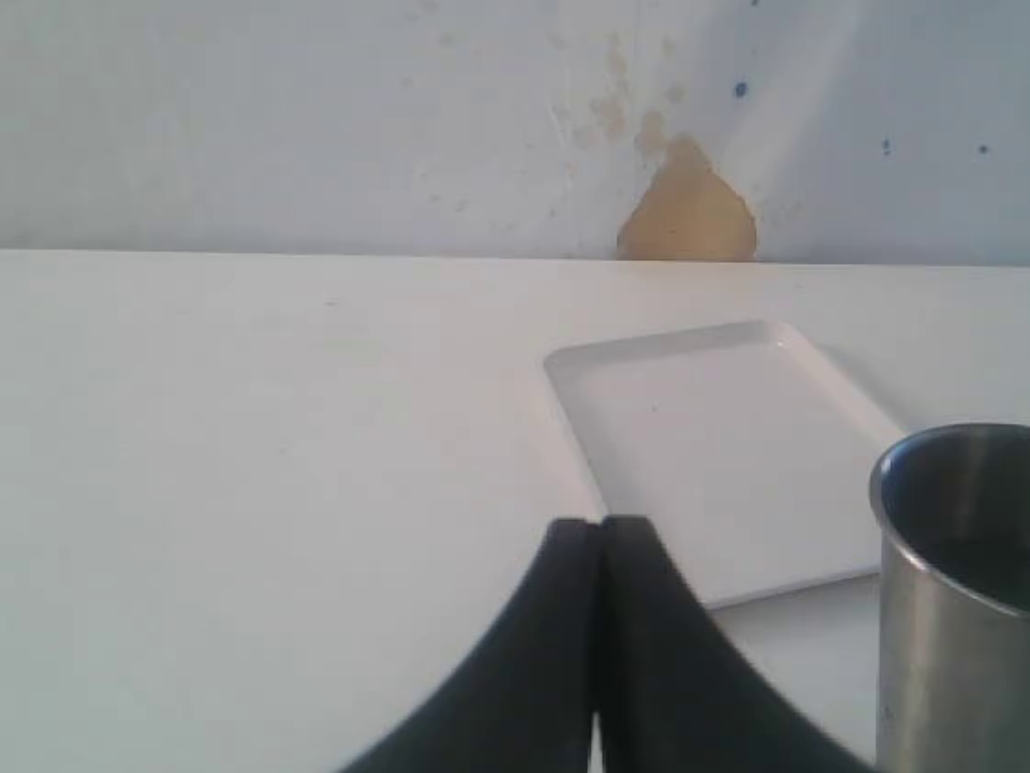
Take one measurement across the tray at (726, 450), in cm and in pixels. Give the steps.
Real size ≈ 17.3 cm
Opposite edges: (598, 488), (890, 422)
Size in the image = √((890 − 598)² + (488 − 422)²) = 299 px
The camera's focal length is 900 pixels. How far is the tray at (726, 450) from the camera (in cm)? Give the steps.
Depth = focal length × real size / size in the image = 900 × 17.3 / 299 = 52.1 cm
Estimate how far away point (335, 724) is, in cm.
35.0
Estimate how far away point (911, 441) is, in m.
0.270
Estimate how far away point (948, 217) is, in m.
0.747
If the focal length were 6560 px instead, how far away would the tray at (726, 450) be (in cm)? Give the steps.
Depth = focal length × real size / size in the image = 6560 × 17.3 / 299 = 379.6 cm
